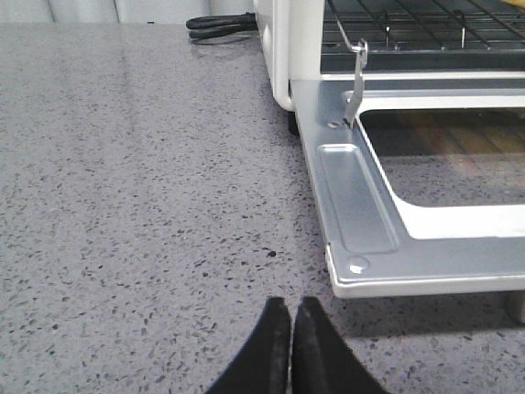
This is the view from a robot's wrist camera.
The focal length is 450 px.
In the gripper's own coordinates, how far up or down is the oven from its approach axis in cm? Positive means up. +3.1
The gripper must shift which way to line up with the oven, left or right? right
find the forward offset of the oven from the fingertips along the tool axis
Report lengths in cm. 15.6
